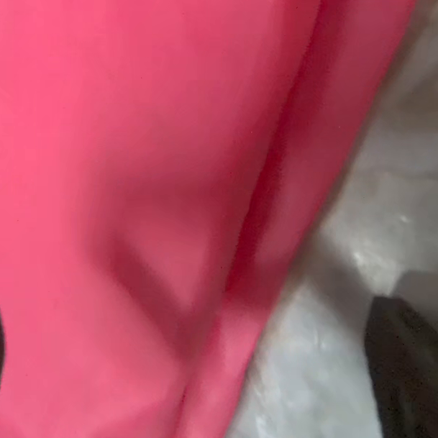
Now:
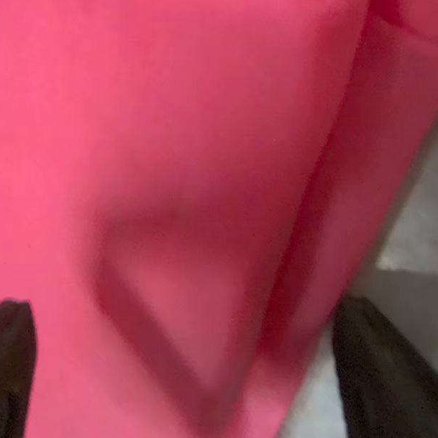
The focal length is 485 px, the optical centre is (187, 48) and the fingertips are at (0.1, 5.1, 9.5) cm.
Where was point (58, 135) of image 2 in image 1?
[53, 74]
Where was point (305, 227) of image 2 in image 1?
[277, 157]
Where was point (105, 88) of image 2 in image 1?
[98, 27]
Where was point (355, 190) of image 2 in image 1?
[324, 123]
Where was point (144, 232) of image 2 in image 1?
[132, 172]
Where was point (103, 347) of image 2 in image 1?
[89, 290]
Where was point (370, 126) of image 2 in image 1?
[335, 59]
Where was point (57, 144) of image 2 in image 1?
[52, 83]
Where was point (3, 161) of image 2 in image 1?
[1, 104]
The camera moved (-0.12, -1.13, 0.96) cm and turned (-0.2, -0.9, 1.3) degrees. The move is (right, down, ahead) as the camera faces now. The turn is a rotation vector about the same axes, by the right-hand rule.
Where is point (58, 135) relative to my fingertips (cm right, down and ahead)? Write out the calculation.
In image 1: (53, 74)
Lens distortion: small
With the camera's turn undone = (53, 74) rotated by (0.2, 0.9, -1.3) degrees = (62, 75)
Disparity in y = 75 - 135 = -60 px
Pixels from centre = 75 - 48 = 27 px
Depth = (focal length * move down - pixels from centre * move ahead) / disparity = (485 * (-1.13) - 27 * 0.96) / (-60) = (-548.05 - 25.92) / (-60) = -573.97 / (-60) = 9.6 cm
Right of the camera = (x - centre x) * depth / focal length = (58 - 187) * 9.6 / 485 = -2.6 cm
Down from the camera = (y - centre y) * depth / focal length = (135 - 48) * 9.6 / 485 = 1.7 cm
From the fingertips = (right, down, depth) - fingertips = (-2.6, 1.7, 9.6) - (0.1, 5.1, 9.5) = (-2.7, -3.4, 0.1) cm
Is that point where the fingertips would close? no
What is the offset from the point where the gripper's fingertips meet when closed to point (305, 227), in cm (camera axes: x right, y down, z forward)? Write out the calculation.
In image 1: (277, 157)
Lens distortion: small
With the camera's turn undone = (277, 157) rotated by (0.2, 0.9, -1.3) degrees = (287, 153)
Disparity in y = 153 - 227 = -74 px
Pixels from centre = 153 - 48 = 105 px
Depth = (focal length * move down - pixels from centre * move ahead) / disparity = (485 * (-1.13) - 105 * 0.96) / (-74) = (-548.05 - 100.8) / (-74) = -648.85 / (-74) = 8.8 cm
Right of the camera: about 2.1 cm
Down from the camera: about 3.0 cm
From the fingertips = (right, down, depth) - fingertips = (2.1, 3.0, 8.8) - (0.1, 5.1, 9.5) = (2.0, -2.1, -0.7) cm
Is that point where the fingertips would close? no
